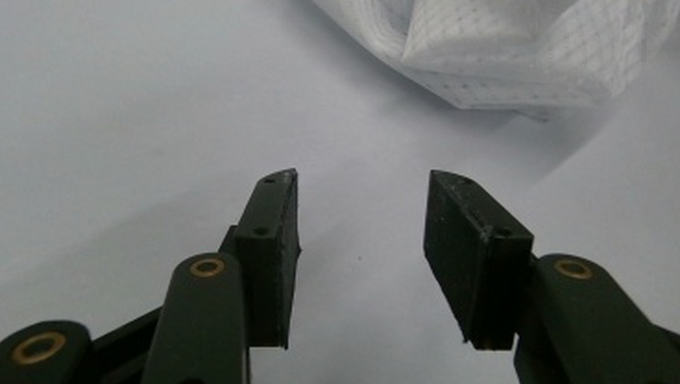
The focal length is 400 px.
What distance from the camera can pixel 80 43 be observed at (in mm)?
163

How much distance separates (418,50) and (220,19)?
94 mm

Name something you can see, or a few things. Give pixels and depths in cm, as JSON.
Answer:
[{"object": "bag", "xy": [494, 39], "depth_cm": 14.2}]

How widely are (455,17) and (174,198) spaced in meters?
0.120

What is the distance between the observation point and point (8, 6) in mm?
165

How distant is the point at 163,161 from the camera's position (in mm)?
145

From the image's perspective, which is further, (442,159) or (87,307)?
(442,159)

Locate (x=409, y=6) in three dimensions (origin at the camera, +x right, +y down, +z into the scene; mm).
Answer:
(29, -79, 174)

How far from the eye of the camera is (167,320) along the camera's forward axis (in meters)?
0.058

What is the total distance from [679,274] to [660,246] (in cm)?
1.3

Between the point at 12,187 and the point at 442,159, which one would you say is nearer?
the point at 12,187

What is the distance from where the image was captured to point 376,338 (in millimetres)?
135

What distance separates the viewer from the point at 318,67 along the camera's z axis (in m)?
0.178

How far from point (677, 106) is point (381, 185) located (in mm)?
184

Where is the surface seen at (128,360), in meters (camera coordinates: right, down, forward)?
(-0.035, 0.028, 0.064)

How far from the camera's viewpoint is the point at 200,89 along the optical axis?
162mm

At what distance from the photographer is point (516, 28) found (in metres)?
0.141
